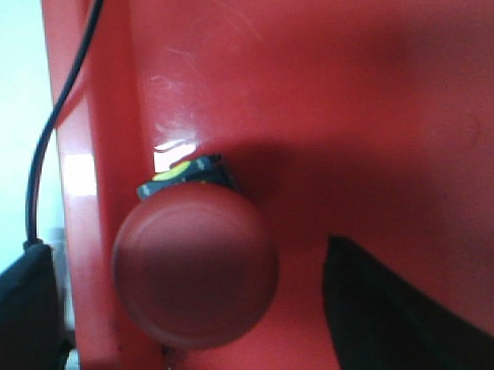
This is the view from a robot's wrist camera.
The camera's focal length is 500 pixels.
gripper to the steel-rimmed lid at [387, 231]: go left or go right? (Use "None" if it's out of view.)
None
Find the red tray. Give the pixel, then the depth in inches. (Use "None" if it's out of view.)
[323, 64], 7 inches
